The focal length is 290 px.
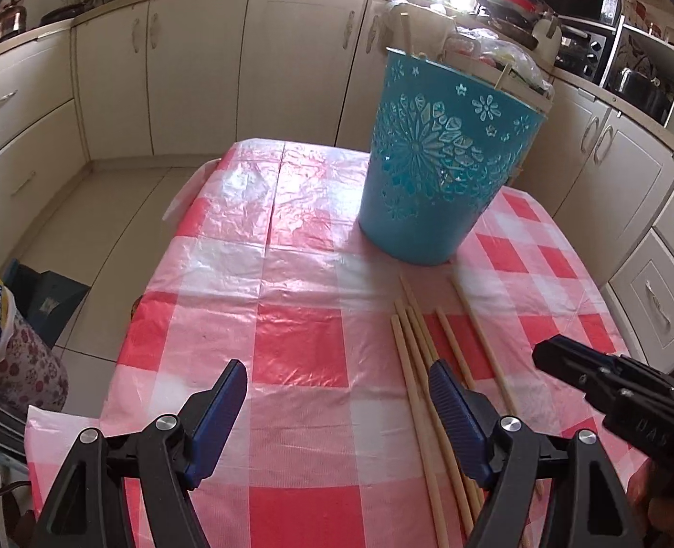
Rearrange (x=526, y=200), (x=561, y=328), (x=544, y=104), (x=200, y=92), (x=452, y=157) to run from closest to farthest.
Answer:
(x=452, y=157)
(x=561, y=328)
(x=526, y=200)
(x=544, y=104)
(x=200, y=92)

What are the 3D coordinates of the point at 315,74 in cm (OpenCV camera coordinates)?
(-6.9, -66.3, 80.9)

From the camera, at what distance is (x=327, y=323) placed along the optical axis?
188mm

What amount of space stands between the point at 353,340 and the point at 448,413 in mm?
96

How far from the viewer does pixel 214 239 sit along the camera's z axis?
21.7cm

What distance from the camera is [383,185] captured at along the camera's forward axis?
21.5 centimetres

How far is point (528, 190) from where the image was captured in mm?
938

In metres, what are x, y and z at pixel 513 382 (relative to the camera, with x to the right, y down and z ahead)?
(0.133, 0.080, 0.181)

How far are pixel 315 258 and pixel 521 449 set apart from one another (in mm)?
191

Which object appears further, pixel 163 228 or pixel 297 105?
pixel 297 105

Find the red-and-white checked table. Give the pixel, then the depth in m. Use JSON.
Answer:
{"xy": [300, 349], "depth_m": 0.171}

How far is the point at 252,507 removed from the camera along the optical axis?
0.334 feet

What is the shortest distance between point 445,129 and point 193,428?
19.2 cm

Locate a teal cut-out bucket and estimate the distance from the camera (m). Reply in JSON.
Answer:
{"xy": [448, 168], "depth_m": 0.172}

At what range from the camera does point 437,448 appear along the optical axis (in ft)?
0.46

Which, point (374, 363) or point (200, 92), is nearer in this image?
point (374, 363)

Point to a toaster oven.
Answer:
(582, 48)

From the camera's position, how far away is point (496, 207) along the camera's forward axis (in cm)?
36.1

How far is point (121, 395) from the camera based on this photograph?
0.390 feet

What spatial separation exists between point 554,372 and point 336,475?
134 mm
